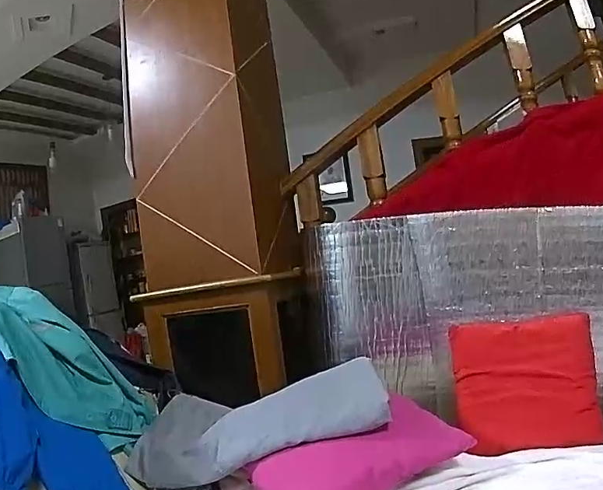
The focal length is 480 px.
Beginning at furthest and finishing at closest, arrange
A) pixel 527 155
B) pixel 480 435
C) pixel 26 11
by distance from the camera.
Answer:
pixel 26 11 > pixel 527 155 > pixel 480 435

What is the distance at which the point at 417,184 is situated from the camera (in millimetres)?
1341

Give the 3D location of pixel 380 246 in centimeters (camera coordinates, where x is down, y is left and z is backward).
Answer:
(-0.1, -22.2, -135.3)

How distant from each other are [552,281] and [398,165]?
11.040ft

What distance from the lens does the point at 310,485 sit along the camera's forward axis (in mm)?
730

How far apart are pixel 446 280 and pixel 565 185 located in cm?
45.0

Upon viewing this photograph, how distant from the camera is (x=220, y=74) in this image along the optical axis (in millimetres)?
1301

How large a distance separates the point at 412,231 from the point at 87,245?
439.5 centimetres

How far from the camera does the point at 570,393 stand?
3.353ft

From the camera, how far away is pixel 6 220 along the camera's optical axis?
4263 mm

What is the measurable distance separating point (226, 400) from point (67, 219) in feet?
14.906

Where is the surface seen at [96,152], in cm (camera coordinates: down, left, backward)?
(-122.1, 238.0, -529.0)

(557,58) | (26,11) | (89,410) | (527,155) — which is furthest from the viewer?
(557,58)

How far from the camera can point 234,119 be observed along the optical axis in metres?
1.289

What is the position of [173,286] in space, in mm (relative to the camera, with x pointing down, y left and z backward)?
(112, 366, -1341)

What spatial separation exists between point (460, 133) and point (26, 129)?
4478 mm

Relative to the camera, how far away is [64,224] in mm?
4958

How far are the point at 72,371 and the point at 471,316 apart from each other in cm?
104.6

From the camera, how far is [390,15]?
3768 mm

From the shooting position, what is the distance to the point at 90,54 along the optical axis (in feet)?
11.058

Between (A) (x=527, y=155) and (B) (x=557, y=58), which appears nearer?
(A) (x=527, y=155)

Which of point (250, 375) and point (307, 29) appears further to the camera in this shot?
point (307, 29)

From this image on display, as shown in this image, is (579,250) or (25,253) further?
(25,253)
